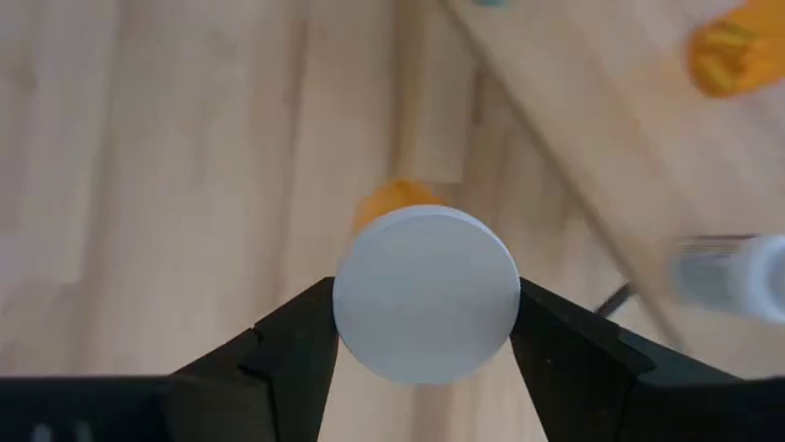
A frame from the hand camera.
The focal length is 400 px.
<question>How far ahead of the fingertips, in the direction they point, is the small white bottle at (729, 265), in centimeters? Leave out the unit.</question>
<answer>4.8</answer>
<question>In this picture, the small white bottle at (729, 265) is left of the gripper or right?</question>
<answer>right</answer>
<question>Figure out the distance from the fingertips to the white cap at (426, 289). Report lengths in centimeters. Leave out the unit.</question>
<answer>2.2</answer>
